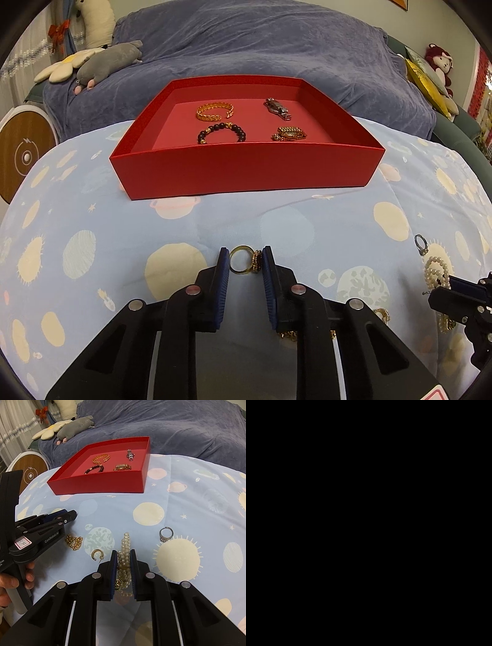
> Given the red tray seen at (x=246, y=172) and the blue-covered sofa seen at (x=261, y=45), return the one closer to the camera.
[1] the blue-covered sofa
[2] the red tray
2
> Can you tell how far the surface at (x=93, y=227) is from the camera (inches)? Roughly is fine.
5 inches
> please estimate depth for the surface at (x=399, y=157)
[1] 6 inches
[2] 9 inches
2
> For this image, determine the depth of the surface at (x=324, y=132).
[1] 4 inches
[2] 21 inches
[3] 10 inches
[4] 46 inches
3
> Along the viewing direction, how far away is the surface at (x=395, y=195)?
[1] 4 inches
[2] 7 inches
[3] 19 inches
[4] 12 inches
2
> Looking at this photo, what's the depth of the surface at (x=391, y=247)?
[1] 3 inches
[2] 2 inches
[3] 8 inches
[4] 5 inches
4
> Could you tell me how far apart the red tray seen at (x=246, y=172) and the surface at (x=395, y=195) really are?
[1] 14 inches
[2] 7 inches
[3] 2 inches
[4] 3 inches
2
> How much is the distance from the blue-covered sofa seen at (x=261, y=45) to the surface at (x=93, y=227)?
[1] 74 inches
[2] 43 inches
2
